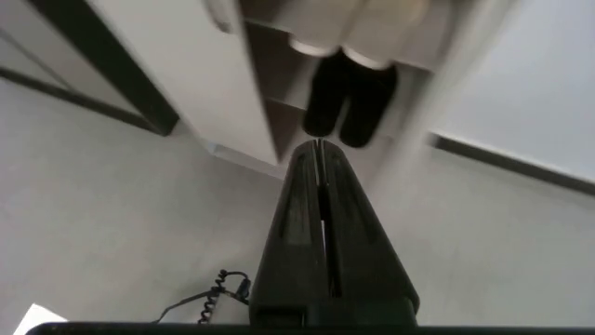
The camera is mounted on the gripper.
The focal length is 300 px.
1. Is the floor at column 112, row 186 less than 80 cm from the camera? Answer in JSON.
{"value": false}
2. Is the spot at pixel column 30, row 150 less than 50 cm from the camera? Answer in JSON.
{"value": false}
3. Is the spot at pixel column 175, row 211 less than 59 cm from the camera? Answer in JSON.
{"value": false}
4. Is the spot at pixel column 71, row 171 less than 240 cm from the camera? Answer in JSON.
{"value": true}
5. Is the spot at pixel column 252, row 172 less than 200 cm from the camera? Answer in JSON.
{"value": true}
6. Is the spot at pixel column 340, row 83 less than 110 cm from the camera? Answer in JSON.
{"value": true}
